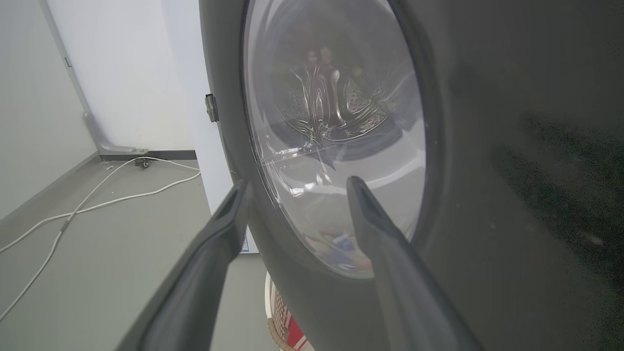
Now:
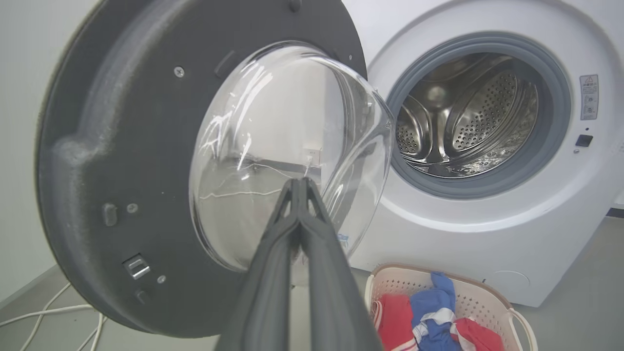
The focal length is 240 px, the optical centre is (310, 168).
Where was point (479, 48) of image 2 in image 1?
out of view
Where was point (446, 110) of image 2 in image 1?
[337, 72]
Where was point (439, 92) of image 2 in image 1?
[328, 54]
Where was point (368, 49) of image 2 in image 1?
out of view
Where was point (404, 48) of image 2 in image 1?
out of view
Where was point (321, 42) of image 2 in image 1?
out of view
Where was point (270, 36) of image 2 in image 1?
out of view
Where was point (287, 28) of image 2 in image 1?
out of view
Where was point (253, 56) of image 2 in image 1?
out of view
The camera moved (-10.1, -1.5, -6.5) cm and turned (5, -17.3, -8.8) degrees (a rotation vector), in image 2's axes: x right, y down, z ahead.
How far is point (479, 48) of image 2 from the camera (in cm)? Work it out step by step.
Same point in image 1: out of view, so can't triangulate
Depth by eye ≈ 42.2 cm
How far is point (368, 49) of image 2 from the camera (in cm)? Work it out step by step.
Same point in image 1: out of view, so can't triangulate
Depth by eye ≈ 46.1 cm
